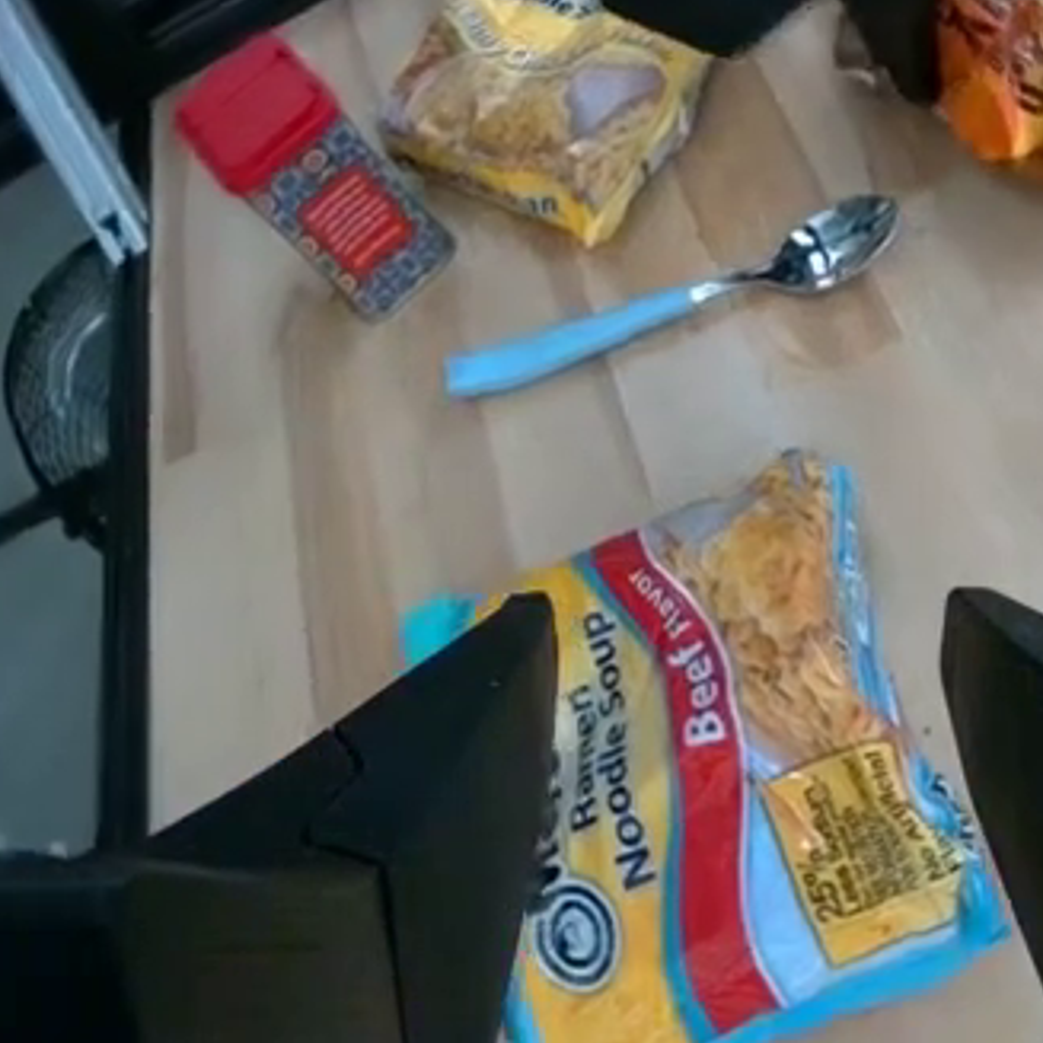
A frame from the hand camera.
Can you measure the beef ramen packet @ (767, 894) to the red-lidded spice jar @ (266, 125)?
27 centimeters.
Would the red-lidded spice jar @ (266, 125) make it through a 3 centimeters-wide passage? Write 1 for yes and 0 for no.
0
